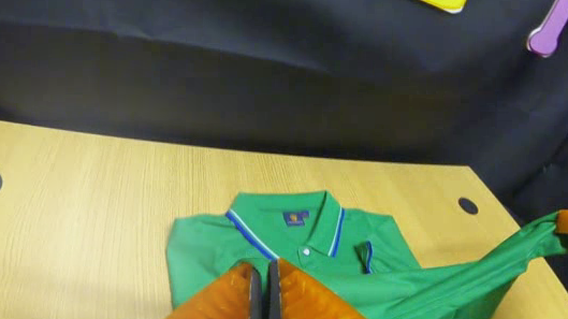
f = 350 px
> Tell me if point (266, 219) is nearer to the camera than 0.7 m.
yes
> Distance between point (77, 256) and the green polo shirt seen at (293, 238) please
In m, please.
approximately 0.265 m
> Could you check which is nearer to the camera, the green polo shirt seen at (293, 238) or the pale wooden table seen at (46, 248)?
the pale wooden table
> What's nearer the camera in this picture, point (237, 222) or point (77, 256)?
point (77, 256)
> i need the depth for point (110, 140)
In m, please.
approximately 0.471 m
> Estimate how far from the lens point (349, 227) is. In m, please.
approximately 0.479 m
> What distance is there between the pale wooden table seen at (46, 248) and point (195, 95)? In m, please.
approximately 0.312 m
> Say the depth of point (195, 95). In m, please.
approximately 0.475 m
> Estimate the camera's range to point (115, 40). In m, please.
approximately 0.384 m
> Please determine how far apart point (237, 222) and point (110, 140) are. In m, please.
approximately 0.242 m
